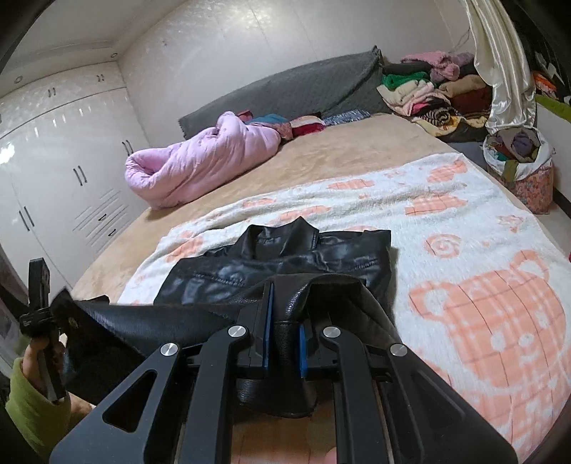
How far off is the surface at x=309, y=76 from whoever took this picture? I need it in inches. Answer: Around 62.4 in.
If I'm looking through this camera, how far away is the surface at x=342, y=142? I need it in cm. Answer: Around 104.0 cm.
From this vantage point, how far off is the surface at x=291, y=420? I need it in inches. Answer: Around 6.9 in.
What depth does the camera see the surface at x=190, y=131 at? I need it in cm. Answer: Around 206.7 cm.
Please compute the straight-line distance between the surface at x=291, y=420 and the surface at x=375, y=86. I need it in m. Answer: Around 2.118 m.
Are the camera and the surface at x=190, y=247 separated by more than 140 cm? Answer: Nope.
